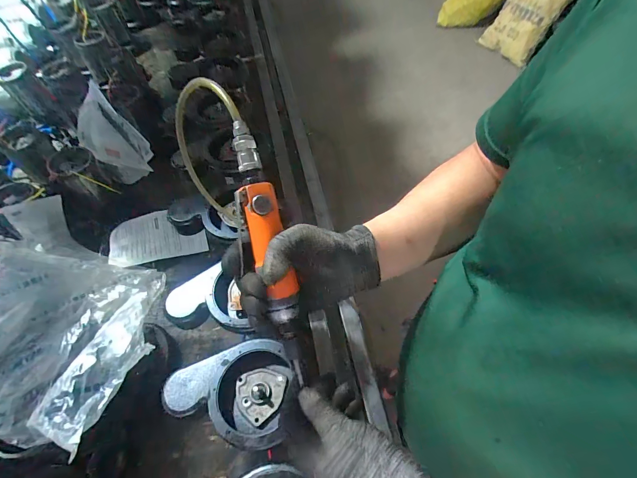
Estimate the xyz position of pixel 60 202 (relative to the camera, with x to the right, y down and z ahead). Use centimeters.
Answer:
(-58.1, -8.1, 74.4)

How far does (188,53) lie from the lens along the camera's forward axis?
1386mm

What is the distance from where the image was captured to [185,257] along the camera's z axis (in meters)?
0.769

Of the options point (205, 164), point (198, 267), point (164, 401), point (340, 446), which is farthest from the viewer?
point (198, 267)

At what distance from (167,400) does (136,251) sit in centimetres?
41.6

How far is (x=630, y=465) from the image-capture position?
0.179 metres

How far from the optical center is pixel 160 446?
1.864 feet

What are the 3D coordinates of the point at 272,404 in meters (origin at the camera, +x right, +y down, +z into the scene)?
(-0.062, 0.222, 0.443)

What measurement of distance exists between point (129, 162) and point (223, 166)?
0.381 metres

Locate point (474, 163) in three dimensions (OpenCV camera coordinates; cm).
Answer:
(19.5, -9.4, 41.2)

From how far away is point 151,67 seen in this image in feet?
3.842

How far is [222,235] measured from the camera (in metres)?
0.575

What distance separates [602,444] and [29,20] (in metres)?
1.861

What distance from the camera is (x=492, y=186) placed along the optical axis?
15.46 inches

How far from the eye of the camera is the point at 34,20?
121.6 centimetres

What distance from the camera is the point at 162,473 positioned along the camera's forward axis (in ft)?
1.790

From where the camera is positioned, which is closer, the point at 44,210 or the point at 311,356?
the point at 311,356

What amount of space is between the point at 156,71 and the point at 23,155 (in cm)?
55.8

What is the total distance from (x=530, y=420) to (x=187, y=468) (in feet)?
1.808

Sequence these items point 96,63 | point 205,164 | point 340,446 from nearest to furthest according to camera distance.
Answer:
1. point 340,446
2. point 205,164
3. point 96,63

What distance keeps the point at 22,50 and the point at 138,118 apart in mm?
653

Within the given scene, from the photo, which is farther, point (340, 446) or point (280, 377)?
point (280, 377)

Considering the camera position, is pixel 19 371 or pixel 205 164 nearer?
pixel 19 371
